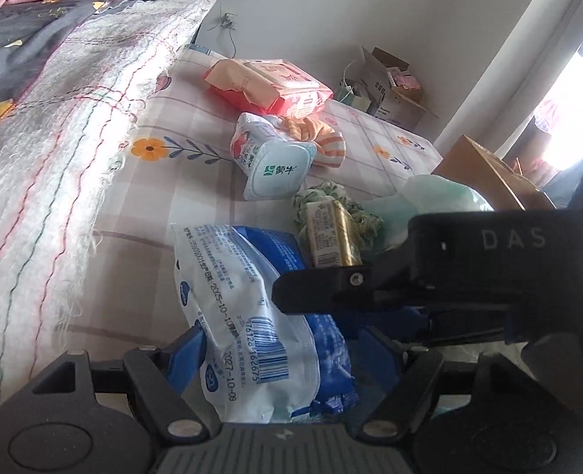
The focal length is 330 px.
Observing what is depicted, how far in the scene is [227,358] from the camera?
0.425ft

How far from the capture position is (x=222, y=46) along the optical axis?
167.4cm

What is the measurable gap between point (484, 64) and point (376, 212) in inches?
64.99

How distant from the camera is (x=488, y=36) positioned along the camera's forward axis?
4.250ft

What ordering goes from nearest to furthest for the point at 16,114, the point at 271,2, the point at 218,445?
the point at 218,445, the point at 16,114, the point at 271,2

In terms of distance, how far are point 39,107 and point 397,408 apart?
278 mm

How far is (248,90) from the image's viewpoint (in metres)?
0.39

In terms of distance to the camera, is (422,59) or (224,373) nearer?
(224,373)

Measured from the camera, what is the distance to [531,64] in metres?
1.27

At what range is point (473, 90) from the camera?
142.4 cm

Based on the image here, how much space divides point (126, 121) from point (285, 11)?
5.894 ft

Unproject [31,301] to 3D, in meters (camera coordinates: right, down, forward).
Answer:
(-0.108, 0.025, 0.104)

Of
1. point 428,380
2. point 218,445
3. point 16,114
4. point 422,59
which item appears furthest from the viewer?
point 422,59

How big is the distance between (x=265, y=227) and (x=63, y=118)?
187 millimetres

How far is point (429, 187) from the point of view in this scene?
0.915 ft

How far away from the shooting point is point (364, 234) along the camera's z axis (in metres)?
0.28

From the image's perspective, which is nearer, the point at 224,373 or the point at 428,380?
the point at 428,380

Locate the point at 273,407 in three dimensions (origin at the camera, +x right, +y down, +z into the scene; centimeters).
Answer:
(-0.8, 7.3, 12.9)

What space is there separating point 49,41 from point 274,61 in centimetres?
35.3

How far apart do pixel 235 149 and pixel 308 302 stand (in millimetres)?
226

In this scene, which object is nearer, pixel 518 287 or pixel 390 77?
pixel 518 287

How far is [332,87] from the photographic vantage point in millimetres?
1949

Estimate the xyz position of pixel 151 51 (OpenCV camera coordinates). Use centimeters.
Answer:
(-16.8, -22.9, 33.2)
